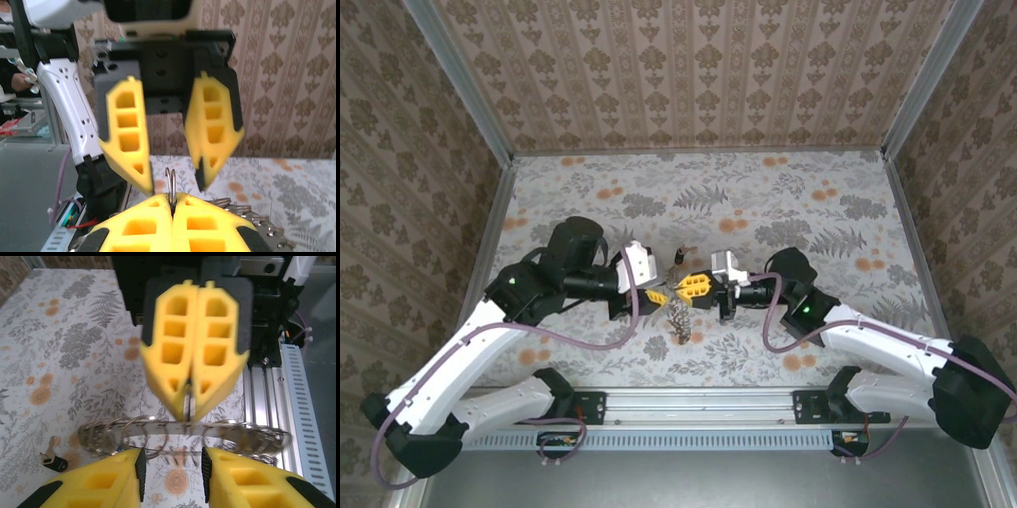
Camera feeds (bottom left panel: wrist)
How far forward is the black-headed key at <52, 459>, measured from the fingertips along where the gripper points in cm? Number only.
19.9
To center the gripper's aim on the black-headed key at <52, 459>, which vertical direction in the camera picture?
down
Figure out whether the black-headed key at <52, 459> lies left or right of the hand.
left
